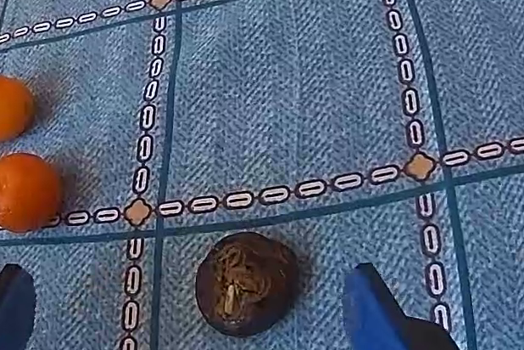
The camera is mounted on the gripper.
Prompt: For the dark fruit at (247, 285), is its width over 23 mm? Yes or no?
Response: Yes

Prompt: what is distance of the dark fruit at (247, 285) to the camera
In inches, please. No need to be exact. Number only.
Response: 7

